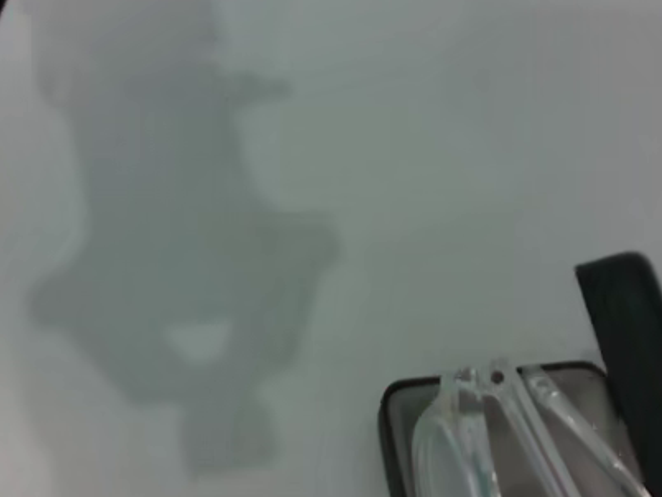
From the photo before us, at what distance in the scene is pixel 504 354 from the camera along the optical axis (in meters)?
0.310

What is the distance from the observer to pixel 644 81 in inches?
14.95

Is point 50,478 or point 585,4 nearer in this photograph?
point 50,478

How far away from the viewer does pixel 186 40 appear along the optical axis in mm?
369

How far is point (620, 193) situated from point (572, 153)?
2.2 centimetres

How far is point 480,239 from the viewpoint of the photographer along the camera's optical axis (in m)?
0.333

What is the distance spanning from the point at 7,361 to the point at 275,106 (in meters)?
0.130

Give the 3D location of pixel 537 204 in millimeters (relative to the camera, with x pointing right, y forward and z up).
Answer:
(71, 343, 15)

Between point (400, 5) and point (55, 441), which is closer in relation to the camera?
point (55, 441)

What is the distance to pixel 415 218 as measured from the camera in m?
0.335

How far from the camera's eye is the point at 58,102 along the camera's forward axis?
347mm

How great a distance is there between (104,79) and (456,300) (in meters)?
0.146

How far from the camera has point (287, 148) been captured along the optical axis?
34.6cm

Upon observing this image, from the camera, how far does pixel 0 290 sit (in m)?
0.303

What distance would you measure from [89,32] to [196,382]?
0.481 feet

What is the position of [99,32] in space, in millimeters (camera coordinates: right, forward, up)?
(-84, 366, 78)

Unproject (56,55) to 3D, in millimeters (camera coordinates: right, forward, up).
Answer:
(-97, 359, 69)

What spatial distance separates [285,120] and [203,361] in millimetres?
99

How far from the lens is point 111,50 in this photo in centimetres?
36.2

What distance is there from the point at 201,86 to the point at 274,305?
0.305 feet

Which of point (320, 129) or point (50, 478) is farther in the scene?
point (320, 129)
